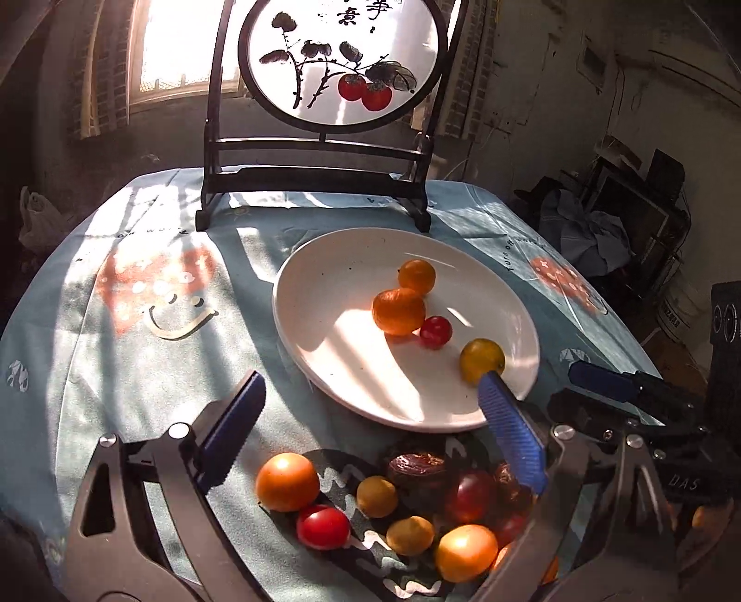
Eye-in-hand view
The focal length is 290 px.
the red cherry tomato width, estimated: 31 millimetres
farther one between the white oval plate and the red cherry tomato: the white oval plate
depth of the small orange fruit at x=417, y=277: 286 millimetres
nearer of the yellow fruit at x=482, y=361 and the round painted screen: the yellow fruit
